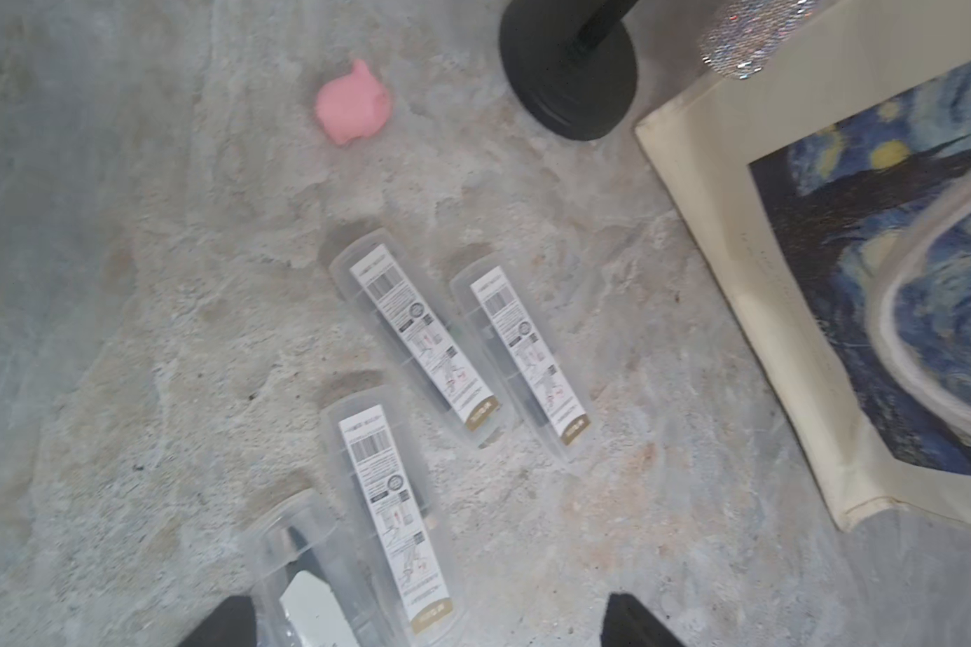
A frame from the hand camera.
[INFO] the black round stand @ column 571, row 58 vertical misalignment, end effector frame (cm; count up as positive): 10.7
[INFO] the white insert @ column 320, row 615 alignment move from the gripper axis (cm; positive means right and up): -5.6, -12.8
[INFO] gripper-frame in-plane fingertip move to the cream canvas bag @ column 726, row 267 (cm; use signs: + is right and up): 22.4, -2.5
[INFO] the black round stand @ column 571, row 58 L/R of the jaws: right
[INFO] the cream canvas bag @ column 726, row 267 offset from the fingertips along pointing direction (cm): 28.1
